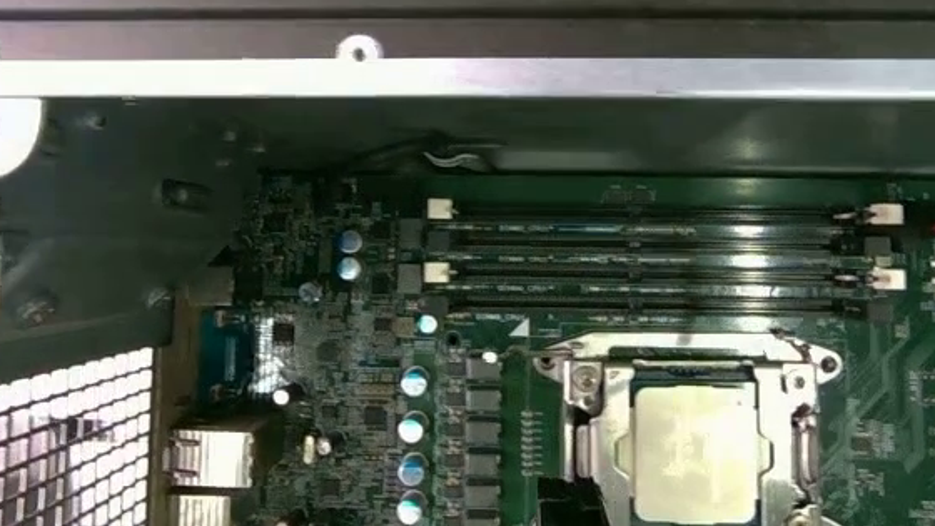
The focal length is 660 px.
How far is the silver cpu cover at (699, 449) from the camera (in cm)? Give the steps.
Real span ≈ 8.3 cm
Endpoints: (563, 449), (818, 449)
Span in pixels = 818 - 563 = 255 px
Depth = focal length · real span / span in pixels = 660 · 8.3 / 255 = 21.5 cm
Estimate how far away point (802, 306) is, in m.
0.221
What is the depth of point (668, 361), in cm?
21.8
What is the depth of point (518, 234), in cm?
22.6
